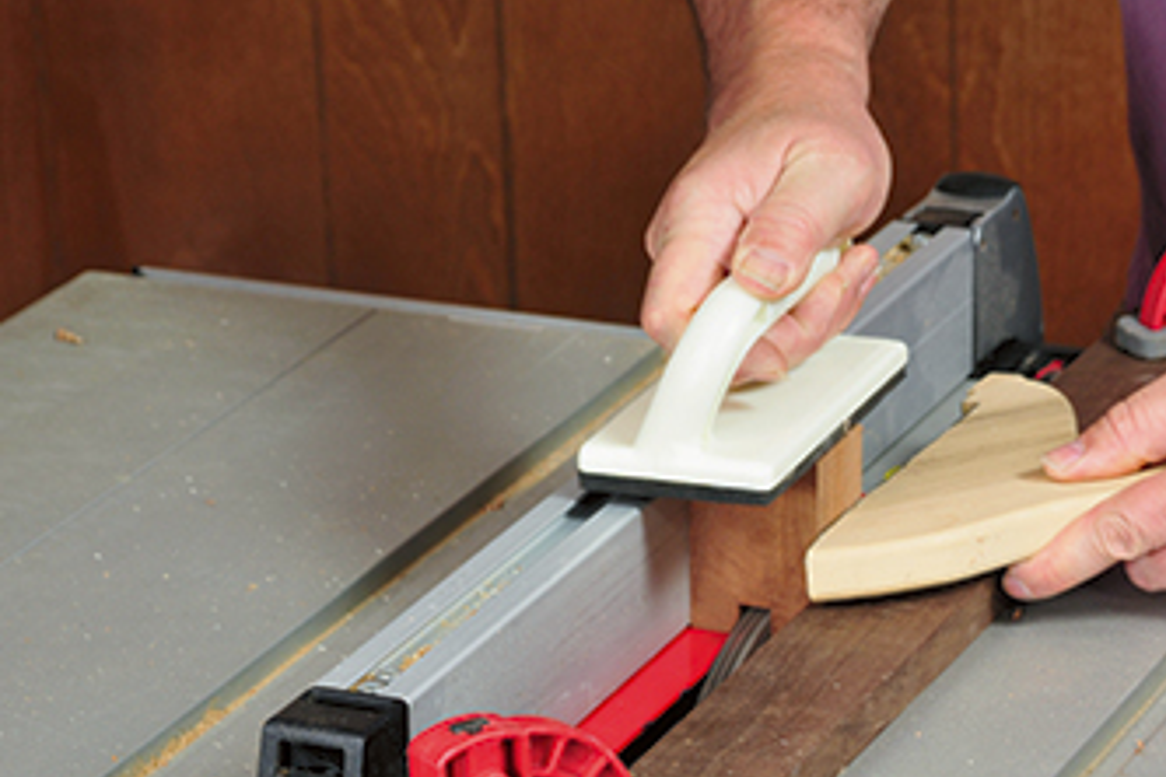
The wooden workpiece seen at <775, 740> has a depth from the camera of 1.32 m.
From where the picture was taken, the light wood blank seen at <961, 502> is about 1.46 m away.
